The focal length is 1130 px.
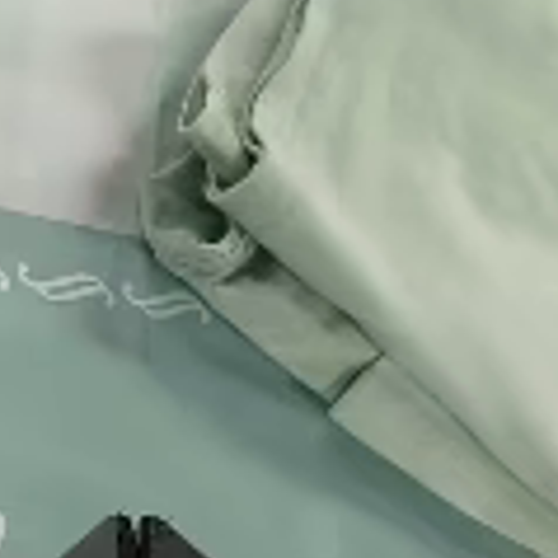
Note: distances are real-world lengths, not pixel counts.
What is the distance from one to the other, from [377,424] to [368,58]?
12.0 cm

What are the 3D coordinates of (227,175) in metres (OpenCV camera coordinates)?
(-0.016, -0.031, 0.341)

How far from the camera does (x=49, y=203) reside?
318mm

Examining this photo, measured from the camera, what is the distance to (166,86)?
1.137 feet

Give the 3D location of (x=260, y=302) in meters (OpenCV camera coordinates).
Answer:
(-0.006, 0.007, 0.362)

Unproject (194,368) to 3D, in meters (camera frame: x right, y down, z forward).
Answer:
(-0.026, 0.027, 0.344)

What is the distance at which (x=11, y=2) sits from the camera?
1.035 feet

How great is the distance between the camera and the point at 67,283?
319 mm

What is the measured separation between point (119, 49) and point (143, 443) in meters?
0.117

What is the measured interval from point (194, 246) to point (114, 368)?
0.044 m

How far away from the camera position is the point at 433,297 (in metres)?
0.371

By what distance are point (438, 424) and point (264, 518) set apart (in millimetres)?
75

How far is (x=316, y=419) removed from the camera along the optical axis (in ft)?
1.226

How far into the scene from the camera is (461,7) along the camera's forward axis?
1.320 ft

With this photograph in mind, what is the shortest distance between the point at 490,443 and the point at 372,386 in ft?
0.147

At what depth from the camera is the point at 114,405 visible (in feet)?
1.066

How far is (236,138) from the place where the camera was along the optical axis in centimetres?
34.4

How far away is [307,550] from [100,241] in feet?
0.406
